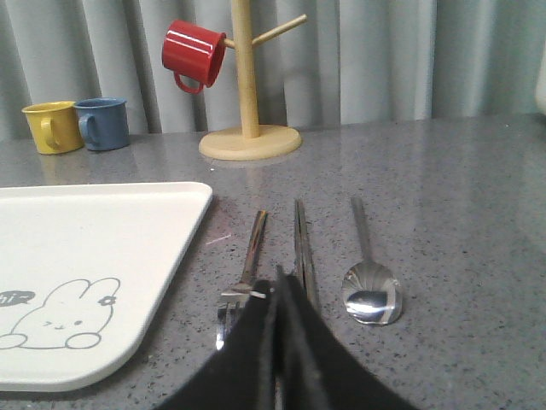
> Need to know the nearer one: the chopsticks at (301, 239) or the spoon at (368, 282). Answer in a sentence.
The spoon is closer to the camera.
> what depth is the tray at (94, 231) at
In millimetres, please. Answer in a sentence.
I'd estimate 382 mm.
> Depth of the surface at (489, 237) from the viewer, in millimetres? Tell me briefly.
About 329 mm from the camera.
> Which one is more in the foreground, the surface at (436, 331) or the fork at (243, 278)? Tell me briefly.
Looks like the surface at (436, 331).
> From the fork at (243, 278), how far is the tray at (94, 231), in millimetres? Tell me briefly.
About 165 mm, straight-line.
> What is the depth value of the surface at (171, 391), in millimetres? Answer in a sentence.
I'd estimate 212 mm.
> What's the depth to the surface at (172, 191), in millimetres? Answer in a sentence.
I'd estimate 448 mm.
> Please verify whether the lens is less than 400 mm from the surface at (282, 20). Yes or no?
no
